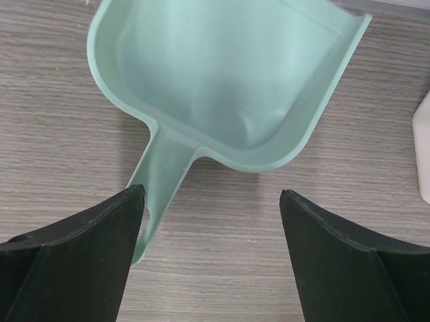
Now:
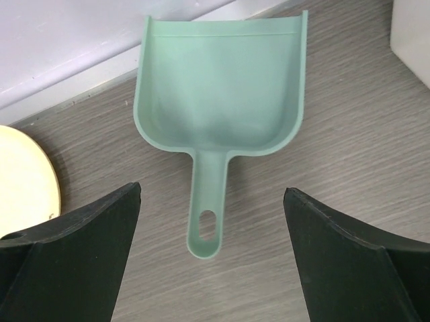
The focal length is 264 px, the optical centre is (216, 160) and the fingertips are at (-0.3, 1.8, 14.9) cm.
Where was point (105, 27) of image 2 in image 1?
out of view
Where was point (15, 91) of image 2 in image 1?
out of view
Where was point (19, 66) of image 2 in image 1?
out of view
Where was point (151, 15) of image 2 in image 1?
out of view
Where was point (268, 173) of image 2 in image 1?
[225, 184]
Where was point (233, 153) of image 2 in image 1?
[205, 152]
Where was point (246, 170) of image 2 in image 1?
[204, 169]
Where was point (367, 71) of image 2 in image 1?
[379, 128]
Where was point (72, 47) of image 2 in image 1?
out of view
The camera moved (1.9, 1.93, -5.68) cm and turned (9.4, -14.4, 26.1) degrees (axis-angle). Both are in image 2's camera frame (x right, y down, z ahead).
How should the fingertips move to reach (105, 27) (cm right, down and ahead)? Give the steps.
In image 1: out of view, so can't triangulate
Depth by eye: about 22.6 cm
Right of the camera: about -9.6 cm
Down from the camera: about -11.5 cm
Offset = (right, down, depth) - fingertips = (-9.6, -11.5, 22.6) - (-0.3, 1.8, 14.9) = (-9.3, -13.3, 7.7) cm
Between the fingers? no
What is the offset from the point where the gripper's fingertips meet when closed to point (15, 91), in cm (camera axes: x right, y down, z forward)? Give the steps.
In image 1: out of view, so can't triangulate
Depth by eye: about 26.3 cm
Right of the camera: about -20.2 cm
Down from the camera: about -7.0 cm
Offset = (right, down, depth) - fingertips = (-20.2, -7.0, 26.3) - (-0.3, 1.8, 14.9) = (-19.9, -8.8, 11.4) cm
Between the fingers? no
